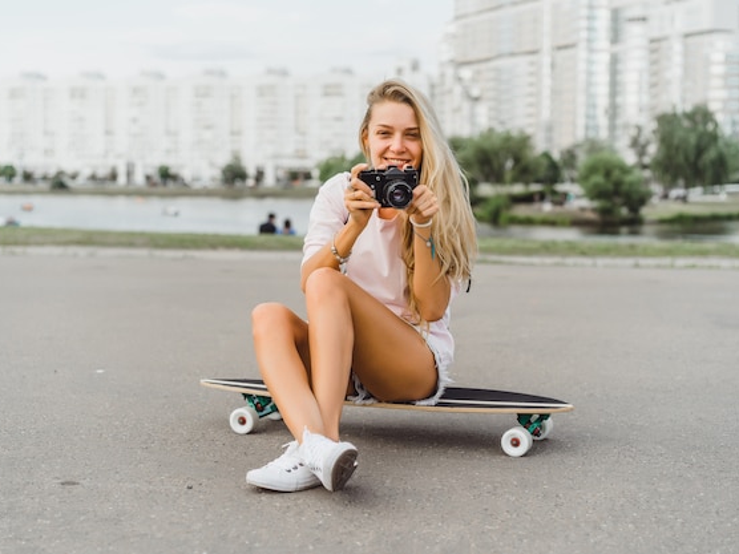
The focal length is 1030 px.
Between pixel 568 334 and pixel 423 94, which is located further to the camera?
pixel 568 334

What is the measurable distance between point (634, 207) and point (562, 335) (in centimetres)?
6922

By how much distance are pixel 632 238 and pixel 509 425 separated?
48725 mm

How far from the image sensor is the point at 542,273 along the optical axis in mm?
12887

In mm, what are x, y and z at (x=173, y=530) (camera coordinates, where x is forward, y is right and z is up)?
(2872, -547, -708)

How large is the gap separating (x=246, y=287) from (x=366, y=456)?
706cm

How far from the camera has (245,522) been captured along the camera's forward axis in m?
2.95

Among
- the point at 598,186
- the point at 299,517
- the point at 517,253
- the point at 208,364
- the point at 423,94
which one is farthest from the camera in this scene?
the point at 598,186

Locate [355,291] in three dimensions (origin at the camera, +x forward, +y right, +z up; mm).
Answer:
(3655, -50, -52)

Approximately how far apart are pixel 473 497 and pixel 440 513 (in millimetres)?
215

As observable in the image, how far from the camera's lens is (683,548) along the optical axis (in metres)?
2.80

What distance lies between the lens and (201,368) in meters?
5.89

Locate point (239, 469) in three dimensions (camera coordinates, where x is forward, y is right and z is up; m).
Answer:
(3.56, -0.45, -0.67)

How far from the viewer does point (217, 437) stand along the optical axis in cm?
408

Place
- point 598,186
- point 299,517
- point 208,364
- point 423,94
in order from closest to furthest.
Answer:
1. point 299,517
2. point 423,94
3. point 208,364
4. point 598,186

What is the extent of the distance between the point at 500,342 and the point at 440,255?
11.6 feet

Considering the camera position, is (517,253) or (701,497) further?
(517,253)

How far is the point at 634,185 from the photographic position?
7340 cm

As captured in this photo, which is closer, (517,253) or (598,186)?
(517,253)

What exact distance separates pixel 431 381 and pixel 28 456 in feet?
4.89

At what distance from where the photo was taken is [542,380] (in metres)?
5.71

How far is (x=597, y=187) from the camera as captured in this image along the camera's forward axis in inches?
2890

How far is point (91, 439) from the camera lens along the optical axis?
13.2 ft
